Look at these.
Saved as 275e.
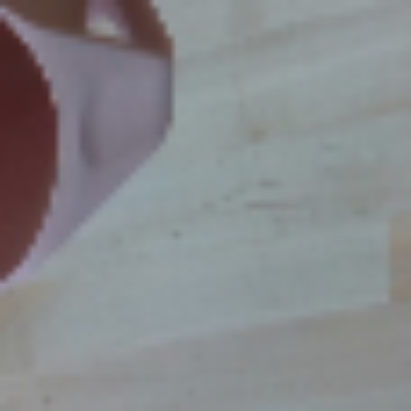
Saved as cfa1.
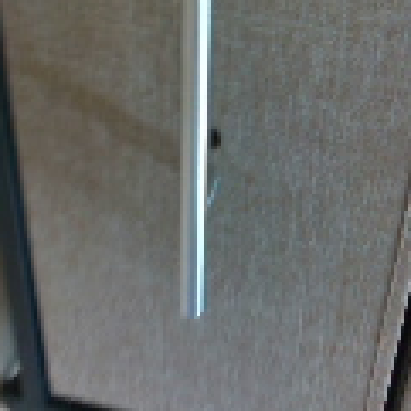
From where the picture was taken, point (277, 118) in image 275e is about 34.2 cm away.
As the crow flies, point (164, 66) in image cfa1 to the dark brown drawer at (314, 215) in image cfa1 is 8.0 cm.
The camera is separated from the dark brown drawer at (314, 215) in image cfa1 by 18.3 cm.
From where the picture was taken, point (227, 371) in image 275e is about 39.1 cm away.
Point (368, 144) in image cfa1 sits 16.9 cm from the camera.
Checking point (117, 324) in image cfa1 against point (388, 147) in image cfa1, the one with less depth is point (388, 147) in image cfa1.
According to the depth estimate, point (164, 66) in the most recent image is 17.7 cm from the camera.
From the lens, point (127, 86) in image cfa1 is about 18.4 cm away.
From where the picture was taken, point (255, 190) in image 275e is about 35.5 cm away.
